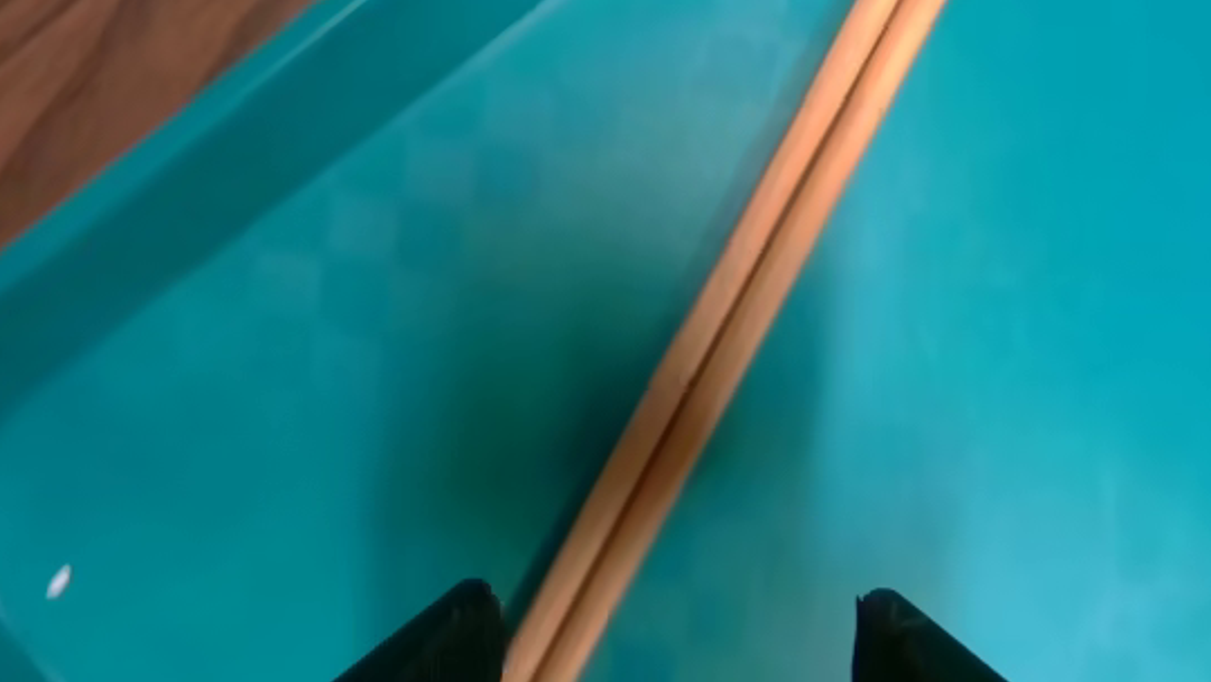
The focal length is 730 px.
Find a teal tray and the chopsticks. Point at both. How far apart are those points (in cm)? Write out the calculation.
Teal tray: pixel (1084, 404), depth ~ 13.5 cm
Chopsticks: pixel (734, 324), depth ~ 13.4 cm
Difference across the image ~ 6.7 cm
Depth difference = 13.5 - 13.4 = 0.1 cm
Distance = sqrt(difference across the image**2 + depth difference**2) = sqrt(6.7**2 + 0.1**2) = 6.7 cm
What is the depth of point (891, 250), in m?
0.133
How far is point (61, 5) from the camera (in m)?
0.132
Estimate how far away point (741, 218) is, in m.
0.133
